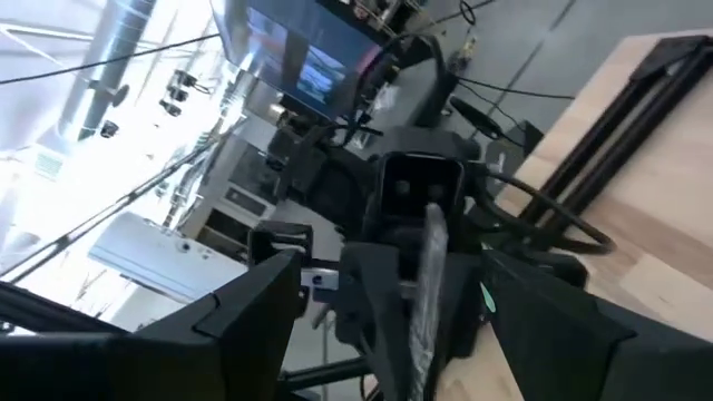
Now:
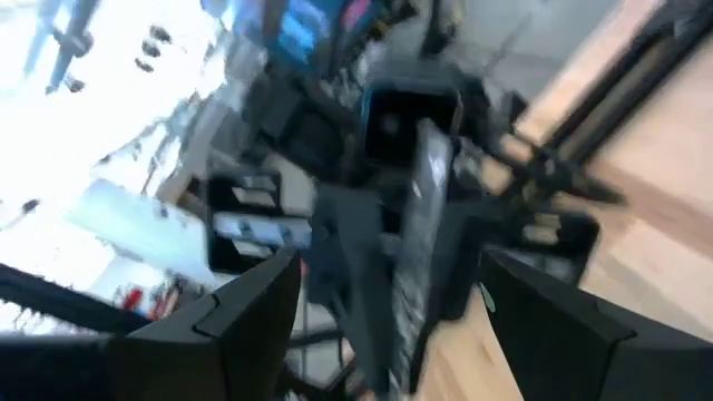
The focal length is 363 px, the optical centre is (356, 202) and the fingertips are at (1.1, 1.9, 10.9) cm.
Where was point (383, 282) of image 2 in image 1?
[401, 323]
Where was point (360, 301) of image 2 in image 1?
[382, 337]
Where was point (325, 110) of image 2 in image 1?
[347, 168]
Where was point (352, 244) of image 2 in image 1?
[375, 289]
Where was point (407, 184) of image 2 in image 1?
[420, 237]
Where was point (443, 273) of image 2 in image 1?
[451, 309]
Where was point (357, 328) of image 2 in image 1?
[379, 358]
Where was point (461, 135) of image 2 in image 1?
[466, 195]
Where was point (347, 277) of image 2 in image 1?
[371, 318]
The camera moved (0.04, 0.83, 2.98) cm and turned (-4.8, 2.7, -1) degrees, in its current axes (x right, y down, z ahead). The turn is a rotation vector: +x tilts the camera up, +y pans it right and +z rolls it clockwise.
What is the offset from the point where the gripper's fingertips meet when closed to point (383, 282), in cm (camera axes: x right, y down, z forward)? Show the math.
Match in image 1: (401, 323)
Lens distortion: small
Corrected for the turn = (401, 323) rotated by (4.8, -2.7, 1) degrees = (381, 290)
Shift in y = 290 − 282 = 8 px, too small to triangulate
Depth ≈ 12.3 cm
Right of the camera = (x − centre x) × depth / focal length = (383 − 356) × 12.3 / 363 = 0.9 cm
Down from the camera = (y − centre y) × depth / focal length = (282 − 202) × 12.3 / 363 = 2.7 cm
From the fingertips = (right, down, depth) − fingertips = (0.9, 2.7, 12.3) − (1.1, 1.9, 10.9) = (-0.2, 0.8, 1.4) cm
Would the fingertips close on that exact spot? maybe
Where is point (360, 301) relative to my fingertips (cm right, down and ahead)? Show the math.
Match in image 1: (382, 337)
Lens distortion: small
Corrected for the turn = (382, 337) rotated by (4.8, -2.7, 1) degrees = (362, 303)
Shift in x = 362 − 360 = 2 px, too small to triangulate
Depth ≈ 11.7 cm
Right of the camera = (x − centre x) × depth / focal length = (360 − 356) × 11.7 / 363 = 0.1 cm
Down from the camera = (y − centre y) × depth / focal length = (301 − 202) × 11.7 / 363 = 3.2 cm
From the fingertips = (right, down, depth) − fingertips = (0.1, 3.2, 11.7) − (1.1, 1.9, 10.9) = (-1.0, 1.3, 0.8) cm
Would the fingertips close on that exact spot? maybe
